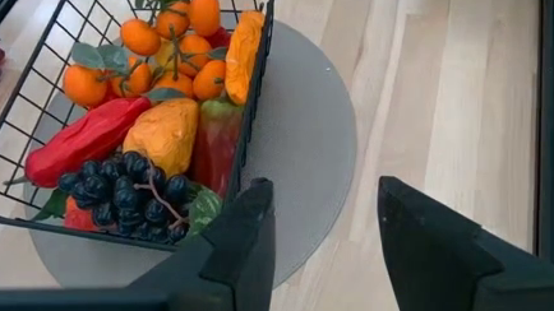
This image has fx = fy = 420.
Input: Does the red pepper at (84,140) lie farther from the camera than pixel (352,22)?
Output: No.
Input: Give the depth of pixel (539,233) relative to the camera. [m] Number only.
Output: 0.367
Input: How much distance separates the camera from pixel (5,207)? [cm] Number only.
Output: 46.7
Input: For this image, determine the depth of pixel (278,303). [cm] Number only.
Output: 38.5
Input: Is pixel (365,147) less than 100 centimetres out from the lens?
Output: Yes.
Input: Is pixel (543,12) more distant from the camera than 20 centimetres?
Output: Yes.
